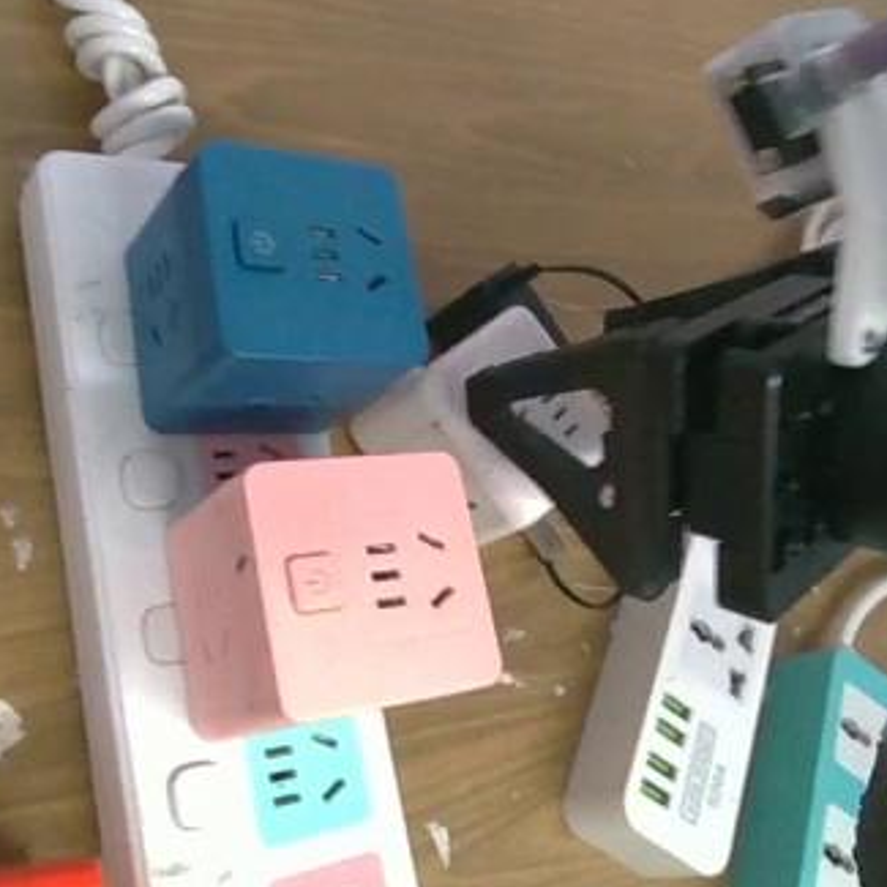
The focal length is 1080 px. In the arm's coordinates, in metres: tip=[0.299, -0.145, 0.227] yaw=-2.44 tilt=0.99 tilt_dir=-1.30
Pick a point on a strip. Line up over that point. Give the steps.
Strip: at (94, 659)
Spot straight below the gripper: (3, 865)
Gap right in the image: about 0.023 m
Gap up in the image: about 0.051 m
Image right, in the arm's axes = (cos(yaw), sin(yaw)) = (cos(-2.44), sin(-2.44)) = (-0.764, -0.645)
Image up, in the arm's axes = (-sin(yaw), cos(yaw)) = (0.645, -0.764)
Move = gap right * image right + gap up * image up = 0.023 * (-0.764, -0.645) + 0.051 * (0.645, -0.764) = (0.015, -0.054) m
Target = tip + move = (0.299, -0.145) + (0.015, -0.054) = (0.314, -0.199) m
Length of the move = sqrt(0.015^2 + (-0.054)^2) = 0.056 m
Lined up before the move (within 0.02 m)? 0.056 >= 0.02, so no
